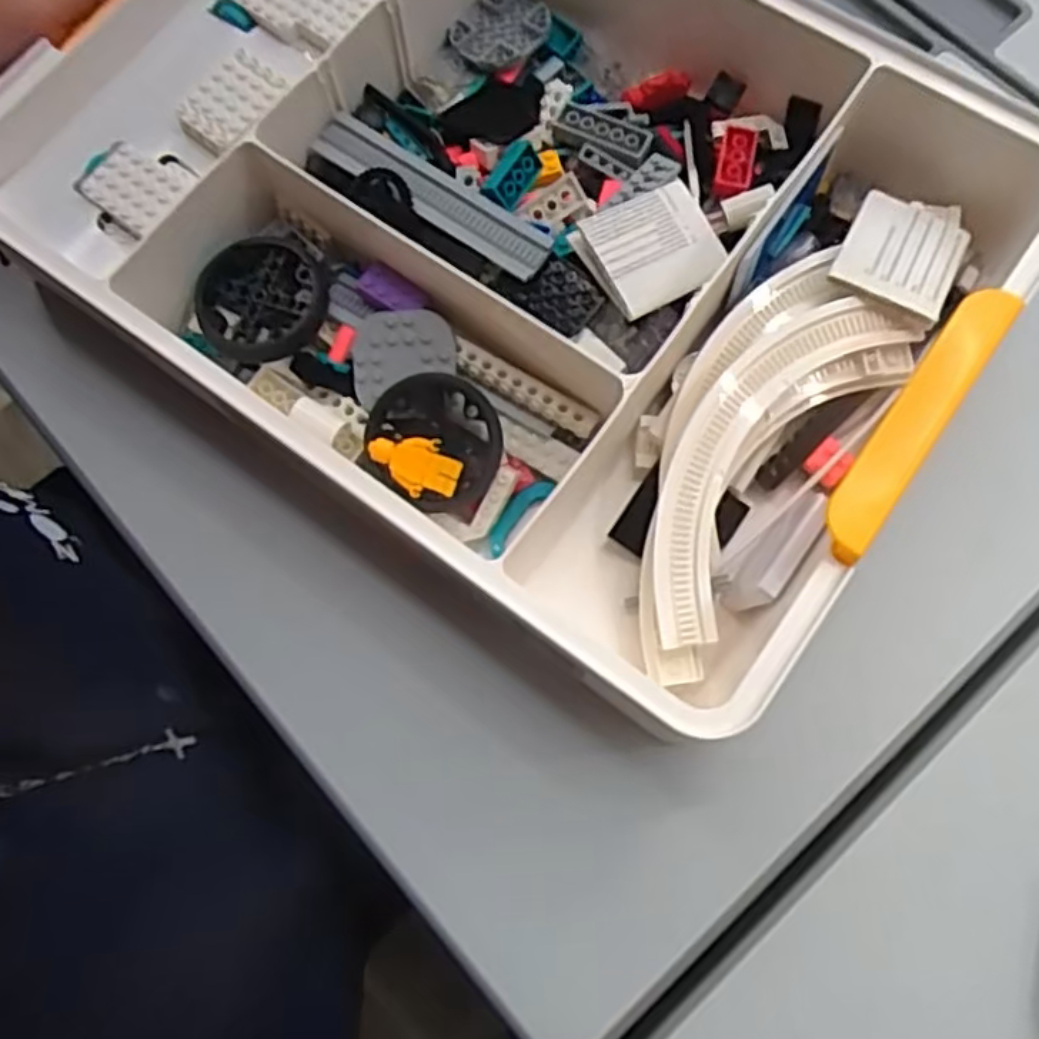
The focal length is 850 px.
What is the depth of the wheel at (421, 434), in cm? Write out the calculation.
Endpoints: (372, 408), (495, 477)
Real span ≈ 6.2 cm
Apparent span = √((495 - 372)² + (477 - 408)²) = 141 px
Distance = focal length × real span / apparent span = 850 × 6.2 / 141 = 37.4 cm
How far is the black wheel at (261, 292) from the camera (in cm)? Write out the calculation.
Endpoints: (193, 299), (330, 299)
Real span ≈ 6.2 cm
Apparent span = 330 - 193 = 137 px
Distance = focal length × real span / apparent span = 850 × 6.2 / 137 = 38.5 cm
